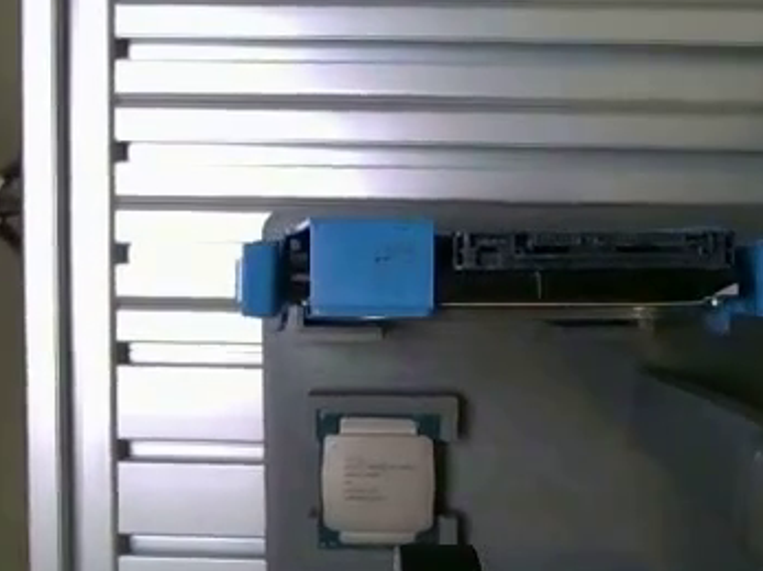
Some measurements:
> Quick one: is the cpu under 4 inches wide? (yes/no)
Yes
